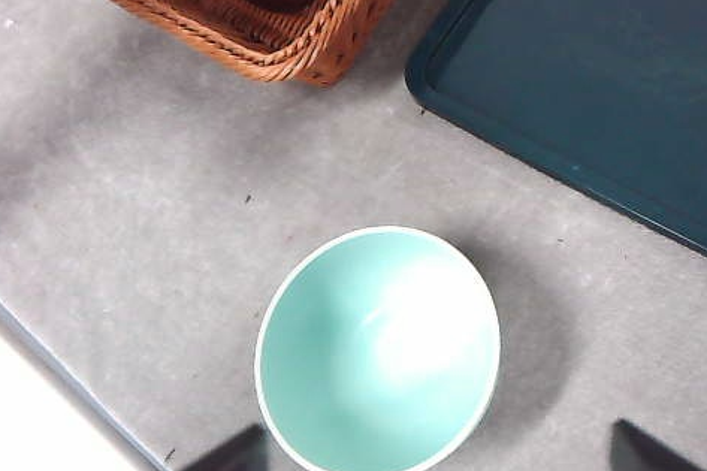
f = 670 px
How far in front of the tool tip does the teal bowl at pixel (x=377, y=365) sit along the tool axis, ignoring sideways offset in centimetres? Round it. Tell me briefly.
22 cm in the pointing direction.
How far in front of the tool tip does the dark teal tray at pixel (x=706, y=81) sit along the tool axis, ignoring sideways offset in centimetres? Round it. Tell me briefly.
27 cm in the pointing direction.
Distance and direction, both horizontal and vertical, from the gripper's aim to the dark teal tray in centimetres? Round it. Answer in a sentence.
Adjust 14 cm right and 4 cm up.
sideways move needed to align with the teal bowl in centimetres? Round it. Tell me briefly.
3 cm left to line up with the teal bowl.
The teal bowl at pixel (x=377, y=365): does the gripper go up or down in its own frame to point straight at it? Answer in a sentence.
To aim directly at the teal bowl at pixel (x=377, y=365), the end effector must shift, in its own frame, down.
